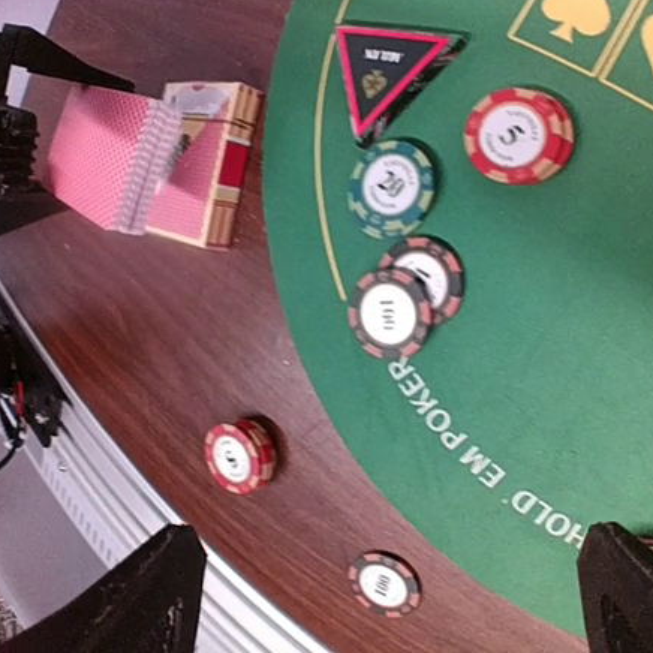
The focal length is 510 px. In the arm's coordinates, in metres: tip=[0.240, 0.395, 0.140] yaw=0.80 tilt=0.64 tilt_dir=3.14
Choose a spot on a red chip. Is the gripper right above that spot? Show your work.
Red chip: pixel (518, 134)
Where the gripper would land: (527, 427)
Gap right in the picture ~ 0.003 m
Gap up in the picture ~ 0.119 m
Picture right, in the arm's axes = (cos(yaw), sin(yaw)) = (cos(0.80), sin(0.80)) = (0.697, 0.717)
Picture up, in the arm's axes = (-sin(yaw), cos(yaw)) = (-0.717, 0.697)
Move = gap right * picture right + gap up * picture up = 0.003 * (0.697, 0.717) + 0.119 * (-0.717, 0.697) = (-0.083, 0.085) m
Goal = tip + move = (0.240, 0.395) + (-0.083, 0.085) = (0.157, 0.480) m
Length of the move = sqrt((-0.083)**2 + 0.085**2) = 0.119 m
Lined up (within 0.02 m)? 0.119 >= 0.02, so no
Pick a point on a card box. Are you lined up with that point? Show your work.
Card box: pixel (211, 144)
Where the gripper would land: (527, 427)
Gap right in the picture ~ -0.154 m
Gap up in the picture ~ 0.140 m
Picture right, in the arm's axes = (cos(yaw), sin(yaw)) = (cos(0.80), sin(0.80)) = (0.697, 0.717)
Picture up, in the arm's axes = (-sin(yaw), cos(yaw)) = (-0.717, 0.697)
Move = gap right * picture right + gap up * picture up = -0.154 * (0.697, 0.717) + 0.140 * (-0.717, 0.697) = (-0.208, -0.013) m
Goal = tip + move = (0.240, 0.395) + (-0.208, -0.013) = (0.032, 0.382) m
Length of the move = sqrt((-0.208)**2 + (-0.013)**2) = 0.208 m
Lined up (within 0.02 m)? 0.208 >= 0.02, so no
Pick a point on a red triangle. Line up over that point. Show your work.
Red triangle: pixel (393, 69)
Where the gripper would land: (527, 427)
Gap right in the picture ~ -0.050 m
Gap up in the picture ~ 0.158 m
Picture right, in the arm's axes = (cos(yaw), sin(yaw)) = (cos(0.80), sin(0.80)) = (0.697, 0.717)
Picture up, in the arm's axes = (-sin(yaw), cos(yaw)) = (-0.717, 0.697)
Move = gap right * picture right + gap up * picture up = -0.050 * (0.697, 0.717) + 0.158 * (-0.717, 0.697) = (-0.148, 0.074) m
Goal = tip + move = (0.240, 0.395) + (-0.148, 0.074) = (0.092, 0.469) m
Length of the move = sqrt((-0.148)**2 + 0.074**2) = 0.165 m
Lined up before the move (within 0.02 m)? 0.165 >= 0.02, so no
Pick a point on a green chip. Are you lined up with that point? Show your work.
Green chip: pixel (393, 186)
Where the gripper would land: (527, 427)
Gap right in the picture ~ -0.054 m
Gap up in the picture ~ 0.105 m
Picture right, in the arm's axes = (cos(yaw), sin(yaw)) = (cos(0.80), sin(0.80)) = (0.697, 0.717)
Picture up, in the arm's axes = (-sin(yaw), cos(yaw)) = (-0.717, 0.697)
Move = gap right * picture right + gap up * picture up = -0.054 * (0.697, 0.717) + 0.105 * (-0.717, 0.697) = (-0.113, 0.034) m
Goal = tip + move = (0.240, 0.395) + (-0.113, 0.034) = (0.127, 0.429) m
Length of the move = sqrt((-0.113)**2 + 0.034**2) = 0.118 m
Lined up (within 0.02 m)? 0.118 >= 0.02, so no
